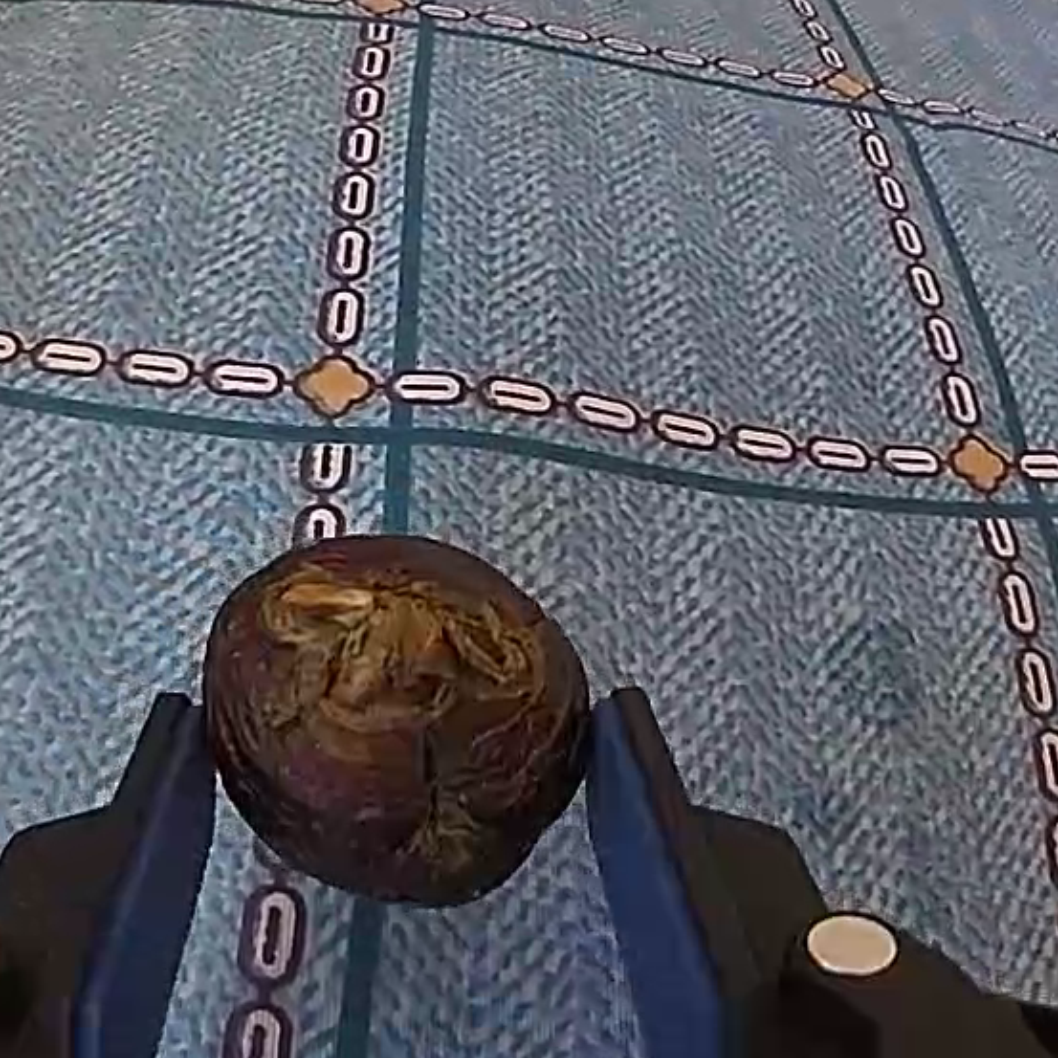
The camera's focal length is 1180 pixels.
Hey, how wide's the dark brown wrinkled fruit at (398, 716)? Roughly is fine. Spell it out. Thirty-nine millimetres.
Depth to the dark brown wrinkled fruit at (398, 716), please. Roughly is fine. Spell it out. One hundred ten millimetres.
